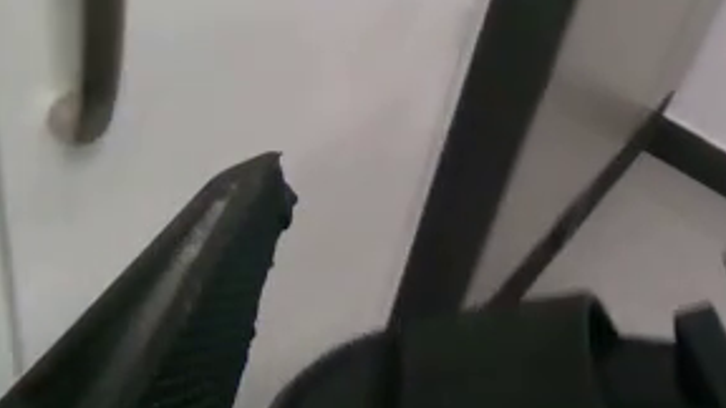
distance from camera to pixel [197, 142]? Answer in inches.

9.8

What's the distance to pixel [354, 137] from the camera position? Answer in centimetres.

33.3

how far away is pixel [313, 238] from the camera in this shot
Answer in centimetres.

33.9

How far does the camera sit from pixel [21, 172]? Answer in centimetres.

19.9

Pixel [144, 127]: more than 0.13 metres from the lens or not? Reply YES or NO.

YES

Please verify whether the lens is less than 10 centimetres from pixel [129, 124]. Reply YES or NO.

NO

